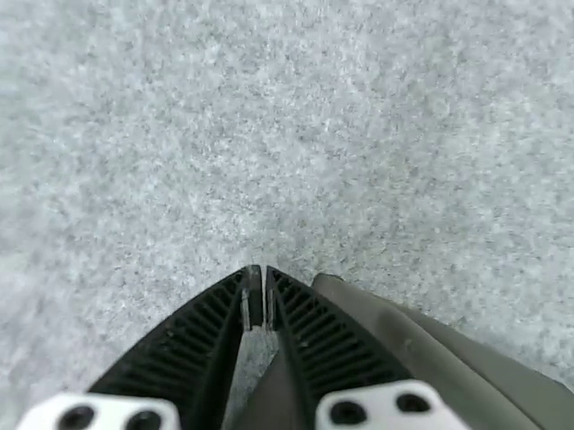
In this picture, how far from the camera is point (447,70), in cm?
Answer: Approximately 18.1 centimeters.
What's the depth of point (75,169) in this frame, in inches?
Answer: Roughly 5.7 inches.
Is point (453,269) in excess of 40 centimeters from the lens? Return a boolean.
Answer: false
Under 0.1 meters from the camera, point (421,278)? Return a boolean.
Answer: false
